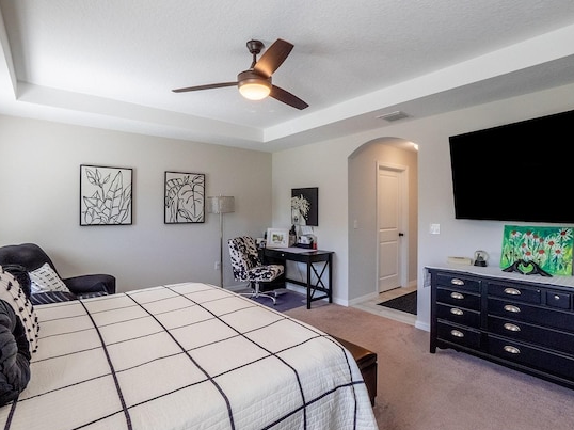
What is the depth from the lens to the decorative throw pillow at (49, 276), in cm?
271.0
